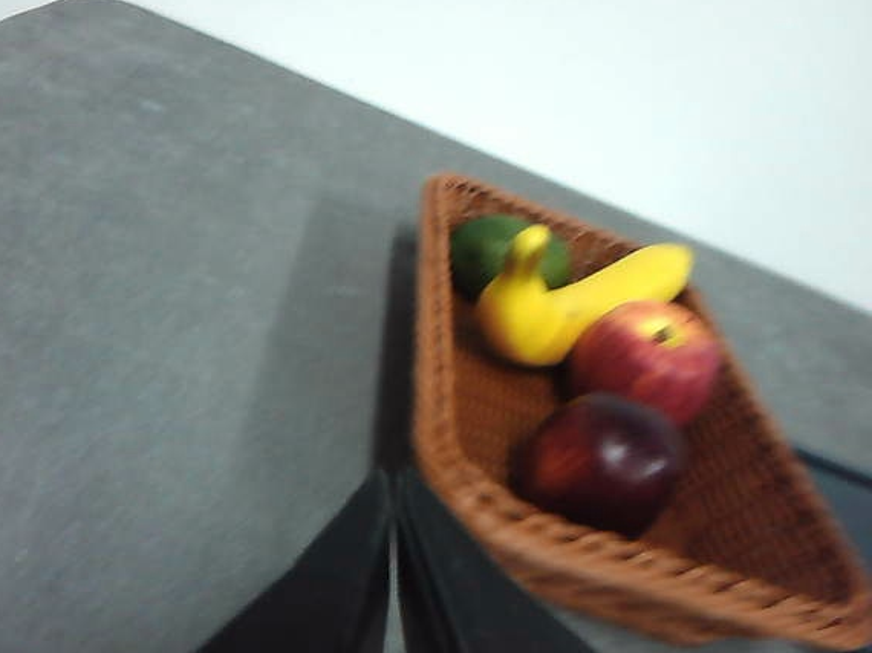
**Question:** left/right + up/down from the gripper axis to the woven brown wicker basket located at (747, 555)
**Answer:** Go 15.7 cm right and 13.6 cm down.

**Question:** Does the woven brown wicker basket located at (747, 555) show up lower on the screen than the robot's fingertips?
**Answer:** Yes.

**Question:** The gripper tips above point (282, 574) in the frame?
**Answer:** Yes.

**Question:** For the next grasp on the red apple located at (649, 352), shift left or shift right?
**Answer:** I'm going with right.

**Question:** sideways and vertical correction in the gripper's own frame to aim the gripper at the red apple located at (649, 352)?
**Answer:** You'd move 12.3 cm right and 6.1 cm down.

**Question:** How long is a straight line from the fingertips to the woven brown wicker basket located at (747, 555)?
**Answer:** I'd put it at 25.8 cm.

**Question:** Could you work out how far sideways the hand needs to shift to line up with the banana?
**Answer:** Maybe 6.8 cm right.

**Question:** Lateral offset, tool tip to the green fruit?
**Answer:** Roughly 5.2 cm right for the green fruit.

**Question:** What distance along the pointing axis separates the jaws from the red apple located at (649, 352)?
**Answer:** 20.8 cm.

